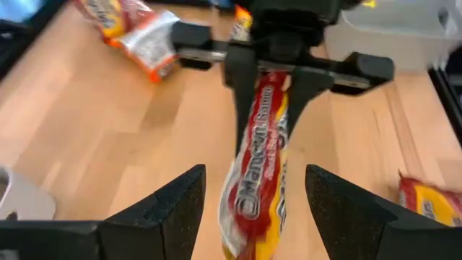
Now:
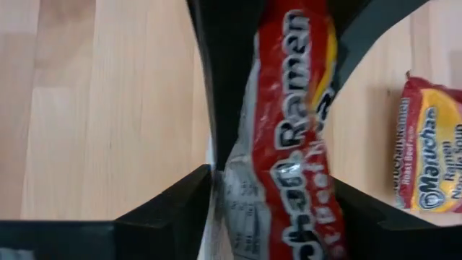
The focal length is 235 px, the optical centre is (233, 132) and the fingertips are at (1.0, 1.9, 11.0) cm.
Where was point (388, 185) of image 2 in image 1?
out of view
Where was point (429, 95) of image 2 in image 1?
[423, 192]
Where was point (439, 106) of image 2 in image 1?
[434, 202]
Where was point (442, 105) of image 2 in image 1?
[437, 201]
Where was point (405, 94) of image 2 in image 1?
[401, 188]
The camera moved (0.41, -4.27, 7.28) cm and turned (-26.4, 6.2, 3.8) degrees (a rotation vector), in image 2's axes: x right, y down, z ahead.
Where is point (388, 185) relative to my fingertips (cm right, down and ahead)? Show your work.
In image 1: out of view, so can't triangulate
Estimated depth ≈ 24.2 cm
Right of the camera ≈ 16.2 cm
Down from the camera ≈ 5.6 cm
Offset = (right, down, depth) − fingertips = (16.2, 5.6, 24.2) − (1.0, 1.9, 11.0) = (15.2, 3.7, 13.2) cm
Would the fingertips close on that exact spot? no
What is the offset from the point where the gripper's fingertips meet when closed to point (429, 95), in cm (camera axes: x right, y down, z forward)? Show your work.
In image 1: (423, 192)
Lens distortion: small
With the camera's turn undone = (423, 192) rotated by (26.4, -6.2, -3.8) degrees = (384, 70)
Disparity in x = 384 − 429 = -45 px
Pixels from centre = 384 − 233 = 151 px
Depth = (focal length × move right − pixels from centre × move ahead) ÷ disparity = (235 × 0.41 − 151 × 7.28) ÷ (-45) = (96.35 − 1099.28) ÷ (-45) = -1002.93 ÷ (-45) = 22.3 cm
Right of the camera ≈ 19.0 cm
Down from the camera ≈ -3.5 cm
Offset = (right, down, depth) − fingertips = (19.0, -3.5, 22.3) − (1.0, 1.9, 11.0) = (18.0, -5.4, 11.3) cm
Would the fingertips close on that exact spot? no
